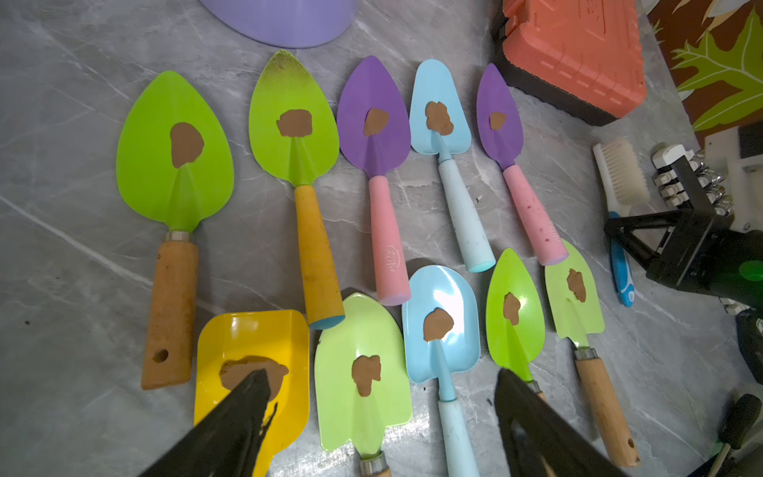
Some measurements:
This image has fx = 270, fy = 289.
Question: What is the depth gap between the gripper fingertips and the brown soil blob, along the approach direction only?
Answer: about 7.7 cm

Question: Estimate how much forward motion is left before the fingertips draw level with the yellow trowel at (251, 342).
Answer: about 6.7 cm

Question: side-to-side offset of the brown soil blob from fingertips
Answer: 1.1 cm left

Question: What three-part shift, in the hand's frame, reaches the light-green trowel at (363, 412)?
Answer: 1.2 cm left / 11.1 cm down / 5.9 cm forward

Question: how far away is the green trowel at (514, 313) from the camera in this shot
Answer: about 25.7 cm

